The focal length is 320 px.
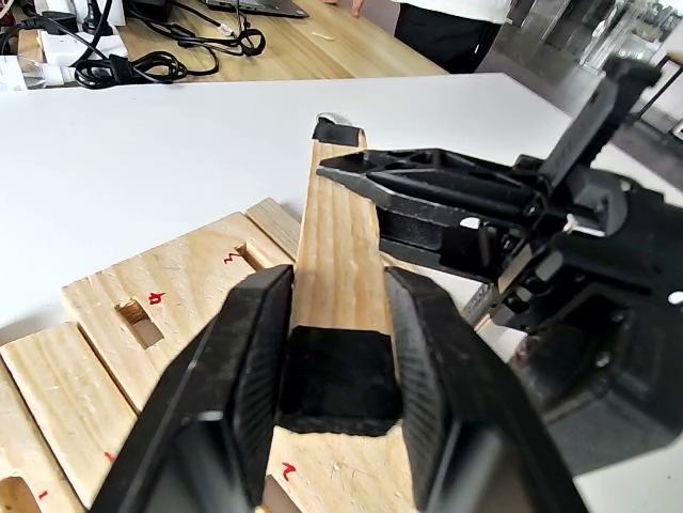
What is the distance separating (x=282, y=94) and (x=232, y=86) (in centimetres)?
7.6

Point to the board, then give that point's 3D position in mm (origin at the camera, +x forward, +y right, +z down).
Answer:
(161,310), at (220, -121, 31)

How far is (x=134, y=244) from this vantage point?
10.94 inches

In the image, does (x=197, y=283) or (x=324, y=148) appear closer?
(x=324, y=148)

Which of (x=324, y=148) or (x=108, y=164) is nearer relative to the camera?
(x=324, y=148)

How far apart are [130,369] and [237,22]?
765mm

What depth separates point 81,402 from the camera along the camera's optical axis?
180 mm

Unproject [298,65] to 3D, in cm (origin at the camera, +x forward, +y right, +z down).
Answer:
(63.5, -8.0, -39.0)

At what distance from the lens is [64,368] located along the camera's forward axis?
0.188 m

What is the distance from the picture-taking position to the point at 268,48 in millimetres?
647

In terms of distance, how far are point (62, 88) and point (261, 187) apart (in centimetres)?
27.6

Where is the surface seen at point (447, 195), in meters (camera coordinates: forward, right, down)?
(0.139, 0.047, -0.030)

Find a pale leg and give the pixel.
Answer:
(340, 234)

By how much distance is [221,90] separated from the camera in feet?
1.563

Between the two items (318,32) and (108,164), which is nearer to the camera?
(108,164)

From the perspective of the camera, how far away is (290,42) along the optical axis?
2.295 ft

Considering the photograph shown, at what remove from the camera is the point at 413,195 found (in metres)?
0.140

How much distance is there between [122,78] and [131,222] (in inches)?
9.79

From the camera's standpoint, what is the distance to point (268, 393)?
0.070 metres
